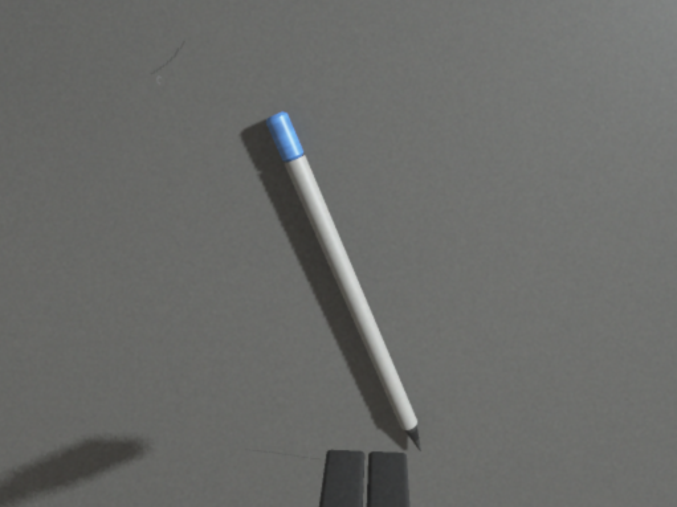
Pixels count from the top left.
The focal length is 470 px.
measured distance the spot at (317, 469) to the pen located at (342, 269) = 0.103 m.
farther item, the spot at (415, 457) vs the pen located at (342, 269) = The spot at (415, 457).
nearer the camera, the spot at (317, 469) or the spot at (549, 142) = The spot at (549, 142).
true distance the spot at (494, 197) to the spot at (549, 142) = 0.025 m.
